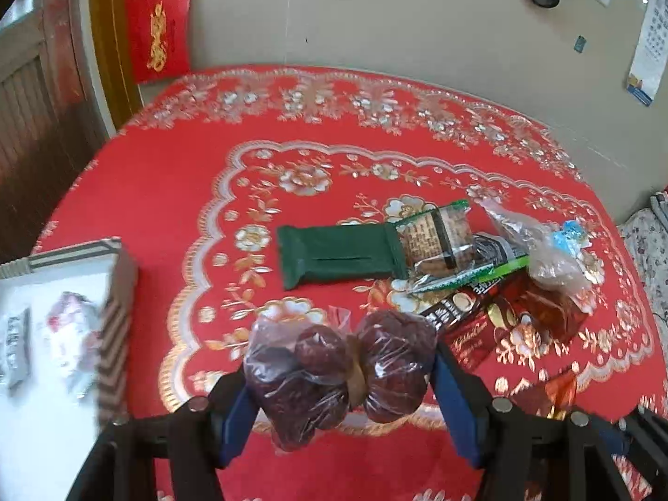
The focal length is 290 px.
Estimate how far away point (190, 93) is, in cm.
35.4
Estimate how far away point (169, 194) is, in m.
0.230
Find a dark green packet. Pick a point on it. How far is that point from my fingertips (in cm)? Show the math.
Where the fingertips would meet: pixel (347, 346), depth ≈ 13.1 cm
Dark green packet: pixel (315, 255), depth ≈ 20.2 cm
Ahead = object depth - fingertip depth = 20.2 - 13.1 = 7.1 cm
Right of the fingertips ≈ -2.3 cm
Down from the fingertips ≈ -4.6 cm
Distance = √(ahead² + right² + down²) = √(7.1² + (-2.3)² + (-4.6)²) = 8.8 cm
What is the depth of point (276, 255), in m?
0.210
